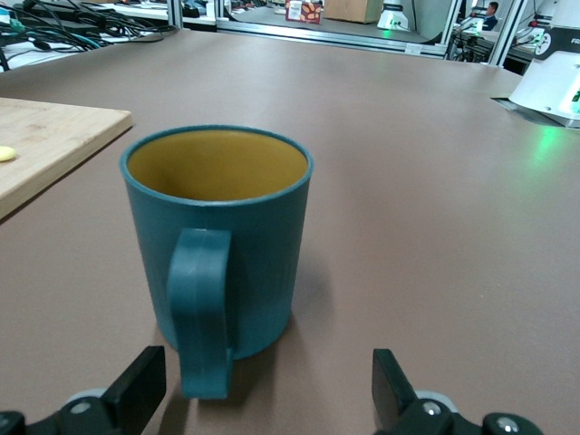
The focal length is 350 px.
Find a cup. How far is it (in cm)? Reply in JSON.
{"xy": [218, 235], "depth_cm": 12.1}
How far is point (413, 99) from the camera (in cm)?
68.3
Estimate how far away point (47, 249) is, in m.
0.23
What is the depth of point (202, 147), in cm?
17.7
